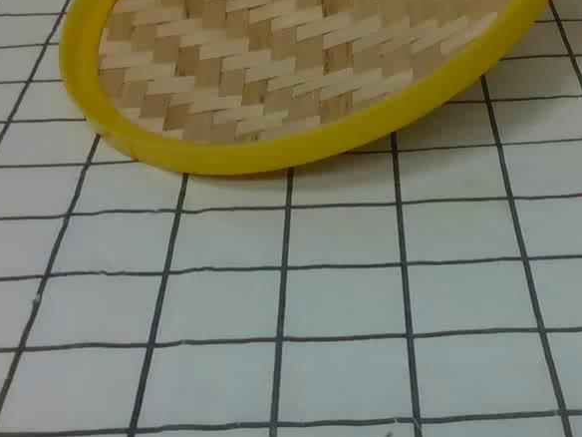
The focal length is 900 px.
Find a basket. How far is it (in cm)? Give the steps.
Location: (273, 34)
Endpoints: (61, 45), (512, 45)
Span in the image = 512 - 61 = 451 px
Physical span: about 20.0 cm
Depth = focal length * physical span / span in the image = 900 * 20.0 / 451 = 39.9 cm
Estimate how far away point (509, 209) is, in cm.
37.0
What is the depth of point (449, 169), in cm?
39.2
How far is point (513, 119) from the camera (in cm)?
41.8
